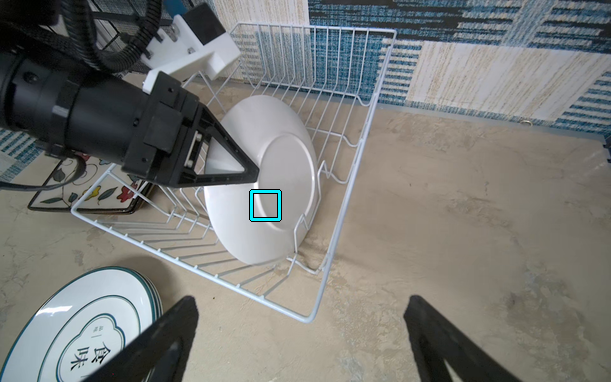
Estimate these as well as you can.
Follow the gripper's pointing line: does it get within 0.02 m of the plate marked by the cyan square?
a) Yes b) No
b

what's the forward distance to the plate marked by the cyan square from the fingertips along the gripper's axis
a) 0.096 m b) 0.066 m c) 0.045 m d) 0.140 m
d

